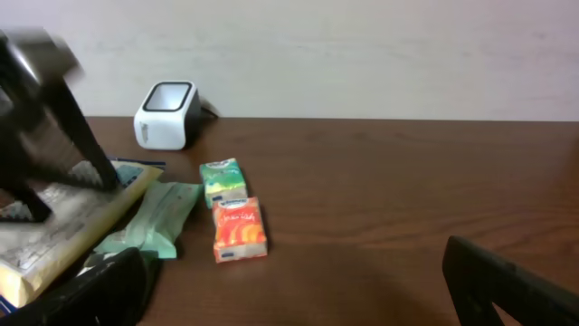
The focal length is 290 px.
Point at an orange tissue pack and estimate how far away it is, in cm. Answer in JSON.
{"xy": [240, 244], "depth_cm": 28.7}
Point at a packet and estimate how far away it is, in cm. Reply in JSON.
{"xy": [223, 182], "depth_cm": 37.1}
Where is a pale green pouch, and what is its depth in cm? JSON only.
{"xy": [151, 231], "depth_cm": 29.2}
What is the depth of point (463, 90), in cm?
56.1
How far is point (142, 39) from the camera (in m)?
0.555
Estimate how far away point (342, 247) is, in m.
0.314
